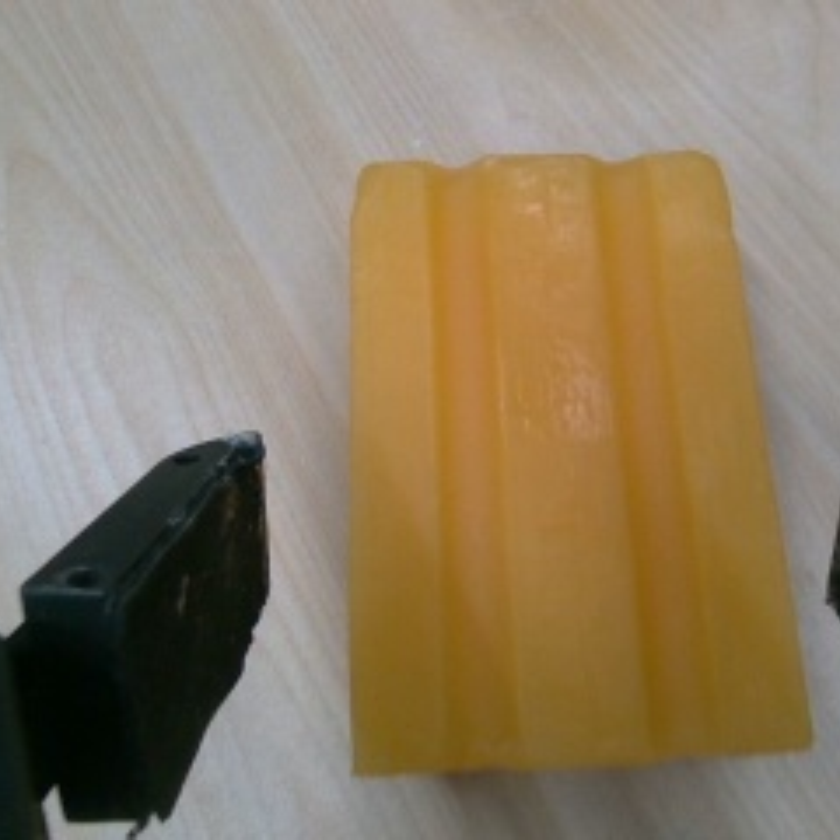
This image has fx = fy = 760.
The real-world length of the ribbed orange block at (568,456) comes to approximately 0.105 metres.
The breadth of the ribbed orange block at (568,456) is about 0.070 metres.
